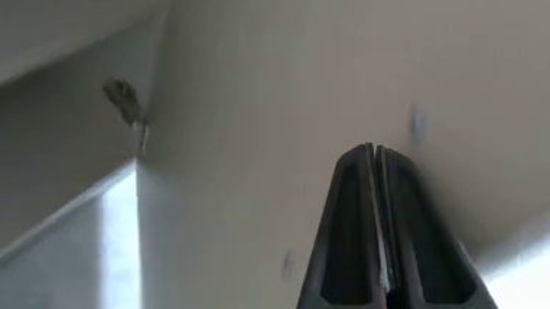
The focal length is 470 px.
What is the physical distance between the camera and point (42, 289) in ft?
2.213

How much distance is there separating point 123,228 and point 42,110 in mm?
204

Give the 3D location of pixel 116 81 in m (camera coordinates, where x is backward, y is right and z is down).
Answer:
(-0.603, -0.188, -0.087)

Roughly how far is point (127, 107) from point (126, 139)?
0.087 meters

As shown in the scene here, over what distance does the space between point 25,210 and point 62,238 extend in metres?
0.122

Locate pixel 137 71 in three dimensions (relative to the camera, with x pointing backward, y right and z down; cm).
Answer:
(-58.4, -15.8, -9.6)

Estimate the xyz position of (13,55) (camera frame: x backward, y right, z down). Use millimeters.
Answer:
(-388, -195, -74)

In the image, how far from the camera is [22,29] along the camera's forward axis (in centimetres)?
40.9

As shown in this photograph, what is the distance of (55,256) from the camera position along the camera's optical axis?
70.0 cm

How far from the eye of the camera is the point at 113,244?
29.15 inches

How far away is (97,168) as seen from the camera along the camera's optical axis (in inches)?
26.16

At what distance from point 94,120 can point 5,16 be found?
286mm

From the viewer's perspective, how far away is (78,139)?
67.5 cm

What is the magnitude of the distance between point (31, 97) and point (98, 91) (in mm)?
103

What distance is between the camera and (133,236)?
757 mm

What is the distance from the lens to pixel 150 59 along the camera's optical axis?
56.0 cm

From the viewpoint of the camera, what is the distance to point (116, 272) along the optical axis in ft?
2.380
